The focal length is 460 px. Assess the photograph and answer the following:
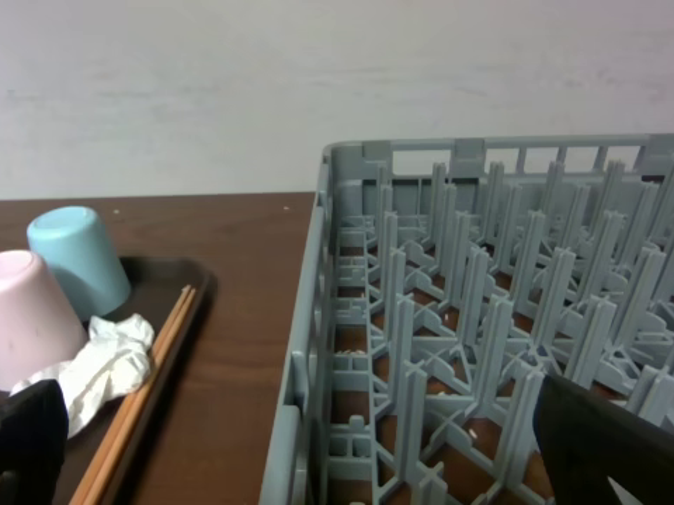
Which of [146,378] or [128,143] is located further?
[128,143]

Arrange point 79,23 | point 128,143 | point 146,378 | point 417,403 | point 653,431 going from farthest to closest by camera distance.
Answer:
point 128,143, point 79,23, point 146,378, point 417,403, point 653,431

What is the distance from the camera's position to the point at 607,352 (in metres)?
0.326

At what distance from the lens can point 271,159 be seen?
596mm

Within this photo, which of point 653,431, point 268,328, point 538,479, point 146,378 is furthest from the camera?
point 268,328

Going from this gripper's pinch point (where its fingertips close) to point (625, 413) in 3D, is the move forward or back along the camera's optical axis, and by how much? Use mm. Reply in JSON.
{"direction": "back", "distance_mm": 18}

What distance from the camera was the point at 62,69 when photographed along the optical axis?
541mm

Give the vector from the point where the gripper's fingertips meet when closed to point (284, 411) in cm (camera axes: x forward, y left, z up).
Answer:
(8.3, 1.4, -2.8)

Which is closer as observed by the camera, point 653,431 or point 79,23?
point 653,431

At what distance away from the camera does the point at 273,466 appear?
0.513 feet

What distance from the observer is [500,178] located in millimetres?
468

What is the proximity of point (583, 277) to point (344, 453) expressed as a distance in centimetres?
24.8

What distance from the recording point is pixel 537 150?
52.9 centimetres

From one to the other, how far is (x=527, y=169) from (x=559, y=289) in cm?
26.4

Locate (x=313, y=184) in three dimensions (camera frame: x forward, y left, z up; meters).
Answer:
(0.613, 0.032, 0.092)

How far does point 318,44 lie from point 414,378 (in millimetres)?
437

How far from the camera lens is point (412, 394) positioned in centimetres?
21.8

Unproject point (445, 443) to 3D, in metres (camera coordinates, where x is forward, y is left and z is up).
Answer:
(0.269, -0.063, -0.111)

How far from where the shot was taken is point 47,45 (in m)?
0.528

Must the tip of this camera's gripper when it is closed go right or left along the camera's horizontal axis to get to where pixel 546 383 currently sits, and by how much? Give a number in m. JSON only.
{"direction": "right", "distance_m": 0.048}

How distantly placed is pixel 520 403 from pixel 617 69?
0.465 metres

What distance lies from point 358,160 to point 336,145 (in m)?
0.030

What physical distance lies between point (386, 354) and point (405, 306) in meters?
0.086

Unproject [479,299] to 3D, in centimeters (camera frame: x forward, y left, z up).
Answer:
(32.0, -9.7, -3.2)

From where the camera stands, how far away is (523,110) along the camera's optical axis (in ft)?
1.845

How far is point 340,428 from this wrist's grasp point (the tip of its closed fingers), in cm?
19.0

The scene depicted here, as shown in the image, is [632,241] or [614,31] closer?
[632,241]
